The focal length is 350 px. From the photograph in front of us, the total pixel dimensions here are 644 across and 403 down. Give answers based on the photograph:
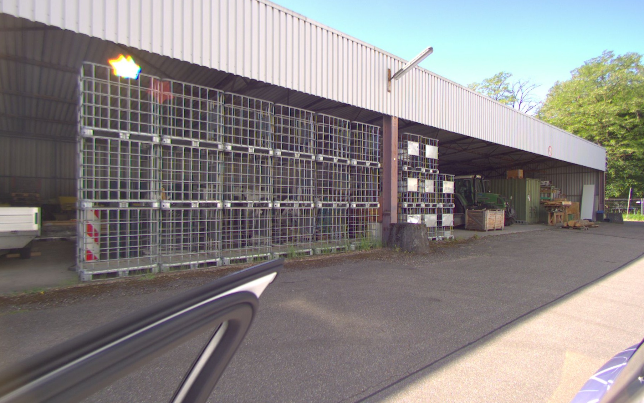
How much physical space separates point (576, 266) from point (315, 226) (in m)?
6.07

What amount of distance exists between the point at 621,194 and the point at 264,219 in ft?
136

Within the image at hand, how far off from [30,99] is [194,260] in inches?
419

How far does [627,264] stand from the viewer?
8361mm

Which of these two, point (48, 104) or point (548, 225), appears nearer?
point (48, 104)

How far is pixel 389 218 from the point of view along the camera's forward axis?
10.8m

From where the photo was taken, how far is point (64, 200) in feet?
49.7

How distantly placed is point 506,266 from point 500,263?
41cm

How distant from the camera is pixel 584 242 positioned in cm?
1248

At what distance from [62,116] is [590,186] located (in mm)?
35391

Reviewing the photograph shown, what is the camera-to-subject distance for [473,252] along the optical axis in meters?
9.99

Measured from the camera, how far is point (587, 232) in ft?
56.1

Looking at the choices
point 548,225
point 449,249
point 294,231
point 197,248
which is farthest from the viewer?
point 548,225

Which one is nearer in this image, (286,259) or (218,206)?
(218,206)

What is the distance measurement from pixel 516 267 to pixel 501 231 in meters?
9.26

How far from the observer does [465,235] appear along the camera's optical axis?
528 inches

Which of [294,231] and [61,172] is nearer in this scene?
[294,231]

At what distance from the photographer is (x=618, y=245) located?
11.9m

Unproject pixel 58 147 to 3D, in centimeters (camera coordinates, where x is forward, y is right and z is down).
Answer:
(1692, -1271, -250)

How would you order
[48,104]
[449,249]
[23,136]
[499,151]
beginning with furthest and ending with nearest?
[499,151] > [23,136] > [48,104] > [449,249]

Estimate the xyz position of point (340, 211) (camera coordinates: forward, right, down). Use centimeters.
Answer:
(1132, 58, 31)

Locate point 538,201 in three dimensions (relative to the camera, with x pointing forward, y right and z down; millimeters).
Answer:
(23622, 14358, 16)

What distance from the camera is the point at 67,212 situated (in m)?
15.2
